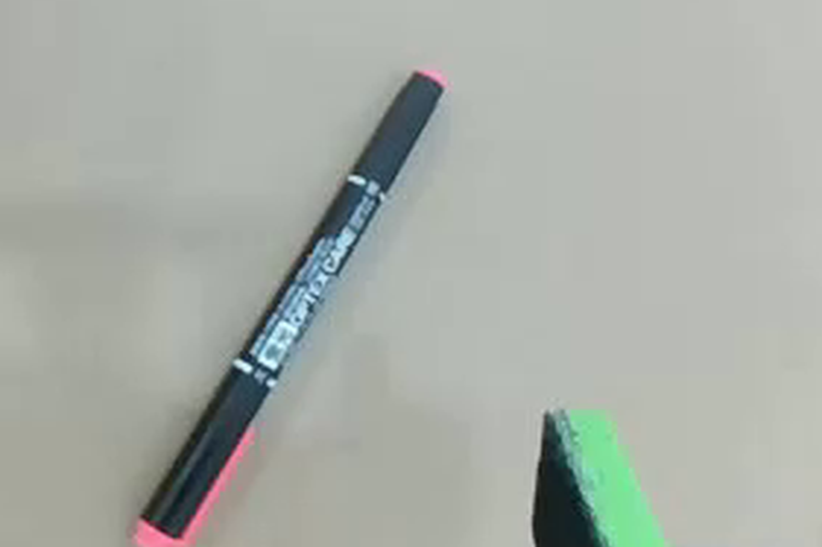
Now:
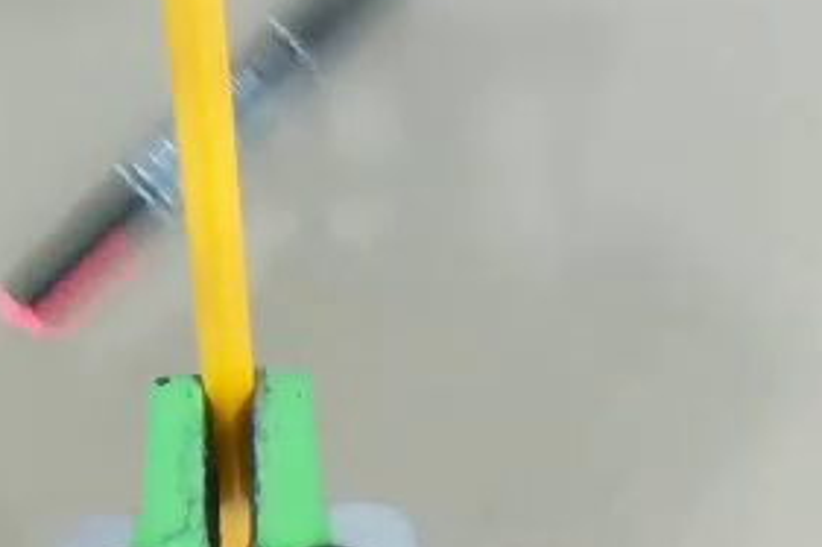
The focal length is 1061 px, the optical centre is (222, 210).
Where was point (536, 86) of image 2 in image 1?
[586, 168]
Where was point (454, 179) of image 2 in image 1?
[542, 276]
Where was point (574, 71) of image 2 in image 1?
[612, 146]
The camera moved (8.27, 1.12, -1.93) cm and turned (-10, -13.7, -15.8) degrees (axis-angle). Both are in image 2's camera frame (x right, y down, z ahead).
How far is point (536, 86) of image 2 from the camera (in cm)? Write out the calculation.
Match in image 1: (586, 168)
Lens distortion: too large to triangulate
Depth ≈ 25.2 cm
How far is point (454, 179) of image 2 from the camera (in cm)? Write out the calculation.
Match in image 1: (542, 276)
Lens distortion: too large to triangulate
Depth ≈ 25.7 cm
